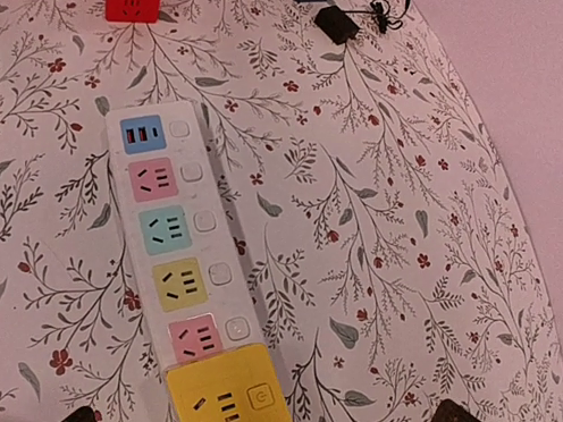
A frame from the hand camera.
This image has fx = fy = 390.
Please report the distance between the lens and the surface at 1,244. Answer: Its depth is about 248 mm.
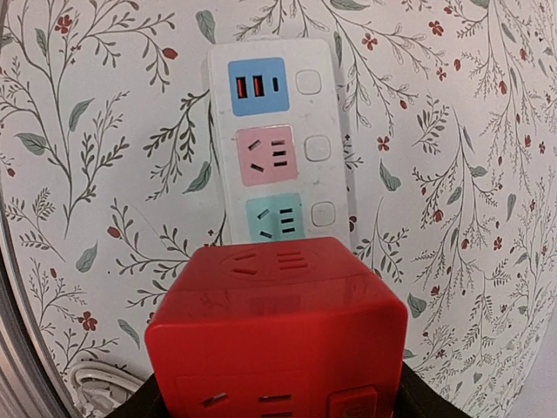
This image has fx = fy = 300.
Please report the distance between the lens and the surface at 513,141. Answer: Its depth is about 251 mm.
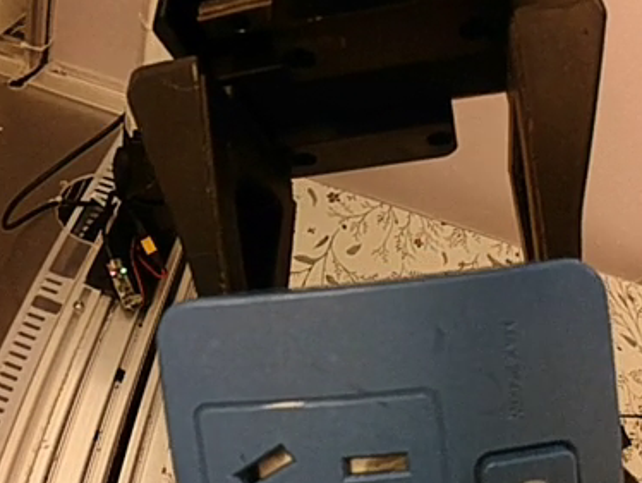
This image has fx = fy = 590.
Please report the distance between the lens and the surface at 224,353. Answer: Its depth is about 72 mm.
